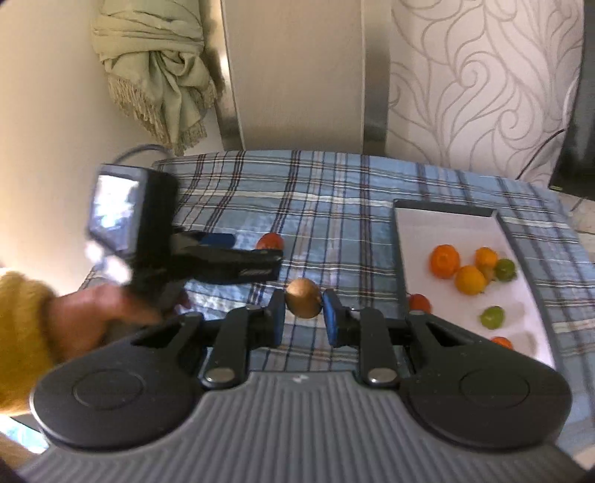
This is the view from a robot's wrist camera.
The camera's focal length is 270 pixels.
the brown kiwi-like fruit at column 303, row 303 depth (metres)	0.130
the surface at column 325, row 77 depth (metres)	0.504
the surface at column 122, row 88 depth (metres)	0.381
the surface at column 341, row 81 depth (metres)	0.501
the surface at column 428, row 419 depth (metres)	0.039
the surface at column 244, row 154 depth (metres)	0.509
